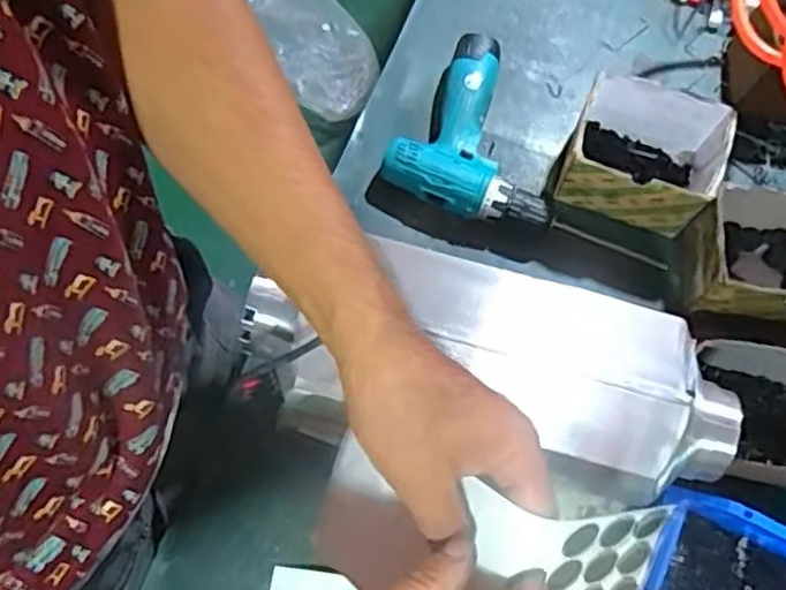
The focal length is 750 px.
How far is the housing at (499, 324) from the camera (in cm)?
61.8
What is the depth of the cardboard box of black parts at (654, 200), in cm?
77.7
